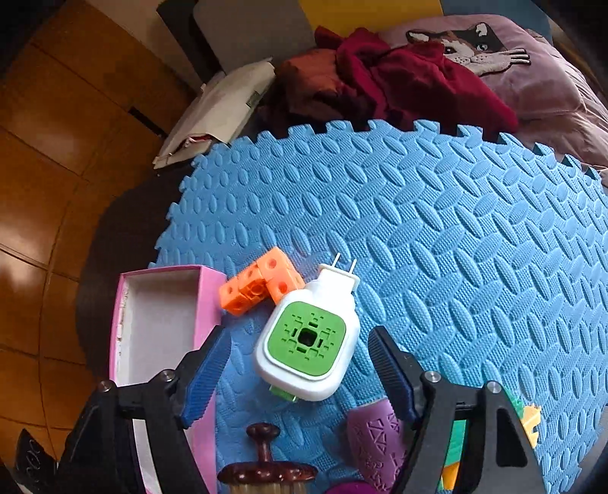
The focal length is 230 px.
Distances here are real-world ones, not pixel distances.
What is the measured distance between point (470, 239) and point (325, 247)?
10.9 cm

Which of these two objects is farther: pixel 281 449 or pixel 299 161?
pixel 299 161

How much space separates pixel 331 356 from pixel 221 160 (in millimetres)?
282

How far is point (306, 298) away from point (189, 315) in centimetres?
14.7

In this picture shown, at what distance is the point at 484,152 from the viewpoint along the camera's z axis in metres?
0.14

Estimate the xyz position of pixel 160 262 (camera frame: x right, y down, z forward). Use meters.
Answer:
(-0.183, -0.004, 0.270)

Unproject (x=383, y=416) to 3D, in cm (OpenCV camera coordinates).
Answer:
(4.5, 8.1, 10.0)

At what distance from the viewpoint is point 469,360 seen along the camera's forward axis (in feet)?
0.35

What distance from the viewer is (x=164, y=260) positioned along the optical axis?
26.6 centimetres

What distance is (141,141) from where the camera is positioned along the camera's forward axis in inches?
31.86

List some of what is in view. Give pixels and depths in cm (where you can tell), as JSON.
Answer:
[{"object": "blue foam mat", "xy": [456, 236], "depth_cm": 13.4}, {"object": "cat pillow", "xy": [505, 49]}, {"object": "box", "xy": [160, 319], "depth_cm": 23.1}, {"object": "white bag", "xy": [224, 110], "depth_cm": 39.4}]

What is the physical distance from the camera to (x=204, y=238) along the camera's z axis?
240 mm

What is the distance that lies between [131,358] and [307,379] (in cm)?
28.4

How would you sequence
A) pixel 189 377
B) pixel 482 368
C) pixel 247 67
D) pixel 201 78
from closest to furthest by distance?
pixel 189 377
pixel 482 368
pixel 247 67
pixel 201 78

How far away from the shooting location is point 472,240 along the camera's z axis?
0.13 m

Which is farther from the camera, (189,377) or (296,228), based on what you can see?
(296,228)

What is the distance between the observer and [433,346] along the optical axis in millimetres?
121

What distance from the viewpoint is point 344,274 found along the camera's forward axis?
0.14 meters
